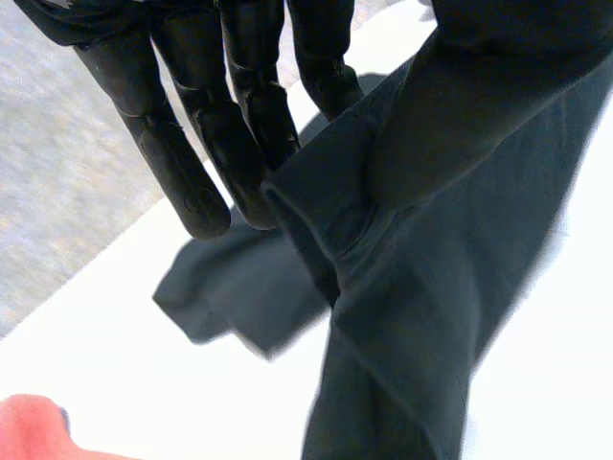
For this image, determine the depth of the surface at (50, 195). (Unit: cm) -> 65.0 cm
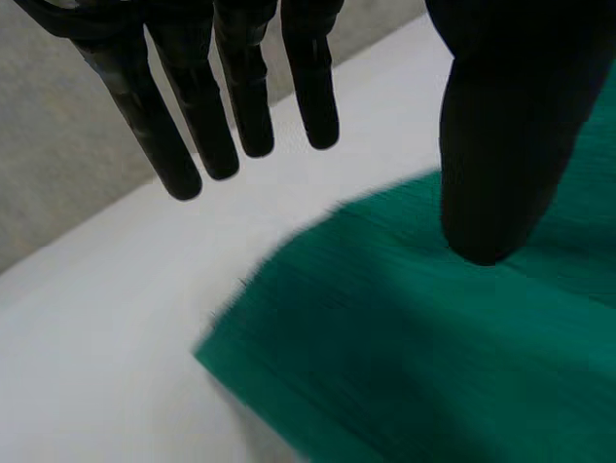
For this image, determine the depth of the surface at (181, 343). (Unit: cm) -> 25.8 cm
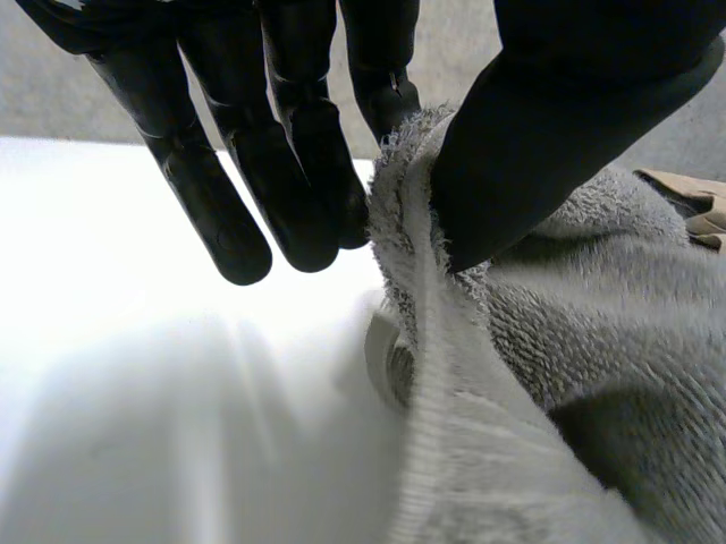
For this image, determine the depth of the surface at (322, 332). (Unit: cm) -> 29.7 cm
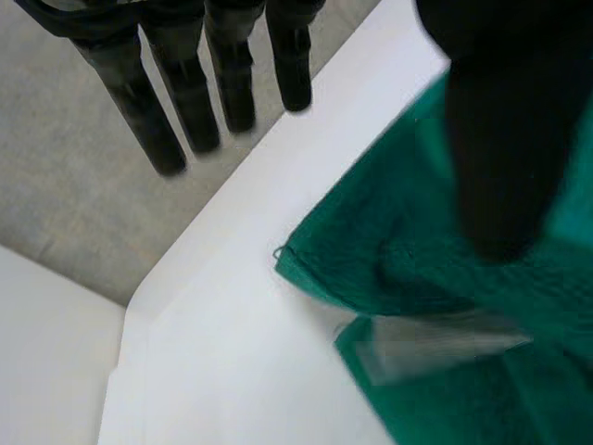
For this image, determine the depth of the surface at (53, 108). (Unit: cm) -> 46.0 cm
